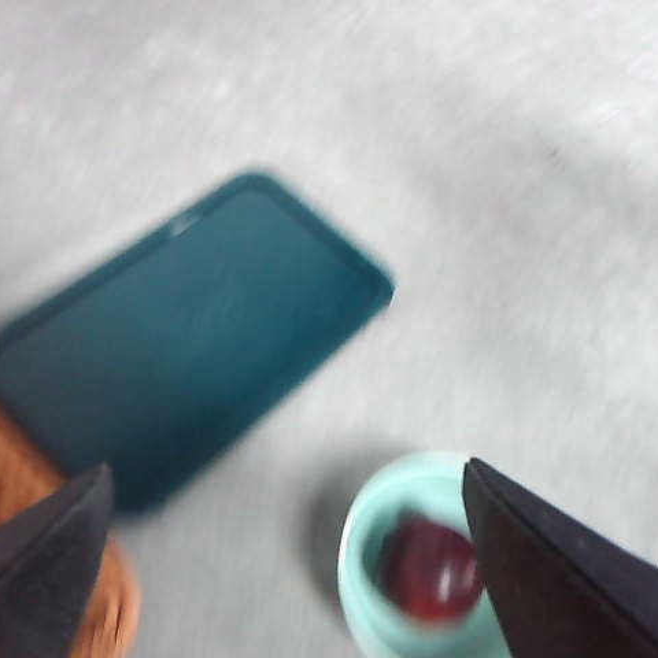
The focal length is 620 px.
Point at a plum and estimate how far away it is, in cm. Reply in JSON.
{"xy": [433, 568], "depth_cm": 33.6}
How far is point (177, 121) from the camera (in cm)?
52.3
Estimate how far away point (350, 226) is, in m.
0.497
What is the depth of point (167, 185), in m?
0.490
